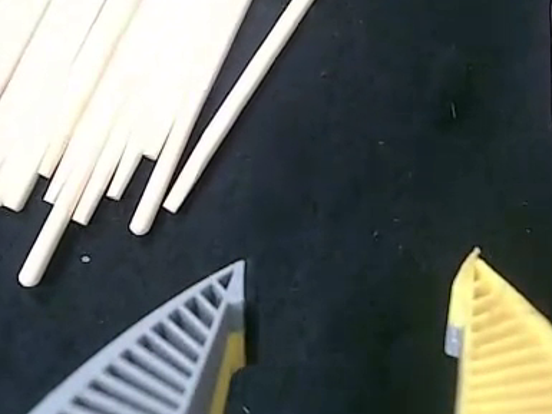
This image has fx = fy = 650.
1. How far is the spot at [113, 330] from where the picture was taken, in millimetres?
178 mm
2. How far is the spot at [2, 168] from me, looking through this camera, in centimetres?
19 cm
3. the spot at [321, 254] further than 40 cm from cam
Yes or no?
No
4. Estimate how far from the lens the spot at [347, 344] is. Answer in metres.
0.17 m
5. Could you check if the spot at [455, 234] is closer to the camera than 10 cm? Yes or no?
No
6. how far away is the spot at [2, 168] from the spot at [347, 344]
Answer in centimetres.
11 cm
